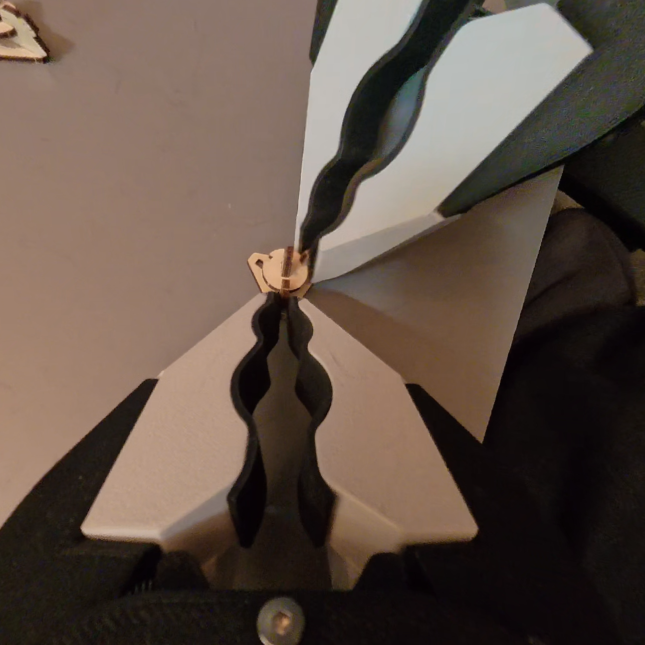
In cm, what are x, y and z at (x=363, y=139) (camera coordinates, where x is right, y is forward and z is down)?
(1.2, 13.0, -5.6)

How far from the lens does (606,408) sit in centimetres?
18.1

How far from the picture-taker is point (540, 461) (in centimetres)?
17.1

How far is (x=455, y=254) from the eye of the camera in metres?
0.20

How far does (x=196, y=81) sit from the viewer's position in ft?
0.60

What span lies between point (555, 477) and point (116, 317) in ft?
0.60

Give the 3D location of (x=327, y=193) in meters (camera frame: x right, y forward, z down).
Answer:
(0.001, 0.141, -0.043)

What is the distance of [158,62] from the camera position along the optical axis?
181 millimetres

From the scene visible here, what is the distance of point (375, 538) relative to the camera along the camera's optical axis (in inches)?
2.55

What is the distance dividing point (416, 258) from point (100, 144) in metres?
0.14

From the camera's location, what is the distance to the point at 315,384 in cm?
10.7

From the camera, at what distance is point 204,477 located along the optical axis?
7.0 cm

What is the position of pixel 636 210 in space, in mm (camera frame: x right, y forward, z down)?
(238, 338, -84)

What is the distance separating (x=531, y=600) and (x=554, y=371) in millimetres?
163

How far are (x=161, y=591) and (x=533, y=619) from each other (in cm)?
5.1

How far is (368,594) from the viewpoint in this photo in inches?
2.02
